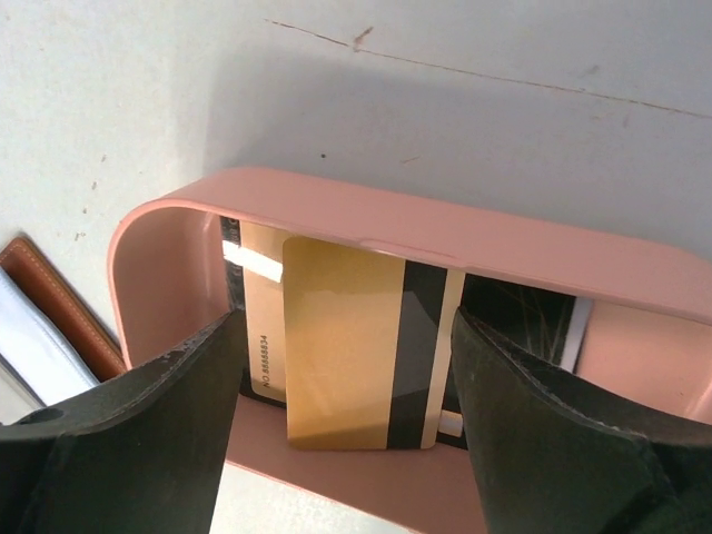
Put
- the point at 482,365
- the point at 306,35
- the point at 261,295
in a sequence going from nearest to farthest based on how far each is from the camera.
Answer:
the point at 482,365
the point at 306,35
the point at 261,295

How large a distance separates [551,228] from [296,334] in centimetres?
8.4

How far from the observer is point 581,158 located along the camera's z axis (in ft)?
0.42

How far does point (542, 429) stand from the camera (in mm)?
80

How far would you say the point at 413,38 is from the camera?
0.13 metres

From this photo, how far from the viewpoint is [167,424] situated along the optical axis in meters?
0.09

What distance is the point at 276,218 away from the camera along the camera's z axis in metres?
0.12

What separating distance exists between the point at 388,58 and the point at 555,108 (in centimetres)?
4.7

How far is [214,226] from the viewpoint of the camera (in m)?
0.17

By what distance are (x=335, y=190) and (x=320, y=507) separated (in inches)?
6.87

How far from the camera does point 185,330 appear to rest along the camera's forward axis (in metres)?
0.18

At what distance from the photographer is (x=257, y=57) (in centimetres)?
14.7

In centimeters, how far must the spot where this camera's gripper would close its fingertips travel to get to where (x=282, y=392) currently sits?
4.8

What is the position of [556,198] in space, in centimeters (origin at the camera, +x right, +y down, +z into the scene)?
(5.7, -1.9, 13.6)

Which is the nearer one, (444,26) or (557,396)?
(557,396)

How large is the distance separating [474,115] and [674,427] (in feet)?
0.31

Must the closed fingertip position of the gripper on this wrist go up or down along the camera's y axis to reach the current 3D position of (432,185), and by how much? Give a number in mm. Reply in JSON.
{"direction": "up", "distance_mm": 42}

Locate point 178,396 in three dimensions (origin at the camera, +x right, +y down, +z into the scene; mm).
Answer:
(-34, 25, 91)

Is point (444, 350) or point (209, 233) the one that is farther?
point (209, 233)

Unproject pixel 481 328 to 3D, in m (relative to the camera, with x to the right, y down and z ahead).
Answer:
(0.033, 0.016, 0.126)

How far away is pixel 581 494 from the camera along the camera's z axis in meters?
0.07

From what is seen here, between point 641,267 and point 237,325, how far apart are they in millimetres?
106

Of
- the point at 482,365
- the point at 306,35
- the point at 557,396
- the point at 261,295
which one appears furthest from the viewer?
the point at 261,295

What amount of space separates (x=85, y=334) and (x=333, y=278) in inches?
6.19

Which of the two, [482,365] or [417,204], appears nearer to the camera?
[482,365]

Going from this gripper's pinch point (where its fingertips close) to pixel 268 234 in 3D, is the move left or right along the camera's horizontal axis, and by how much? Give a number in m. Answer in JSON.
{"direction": "left", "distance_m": 0.024}

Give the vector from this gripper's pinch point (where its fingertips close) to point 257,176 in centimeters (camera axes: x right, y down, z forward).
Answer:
(-2.8, -4.6, 0.2)
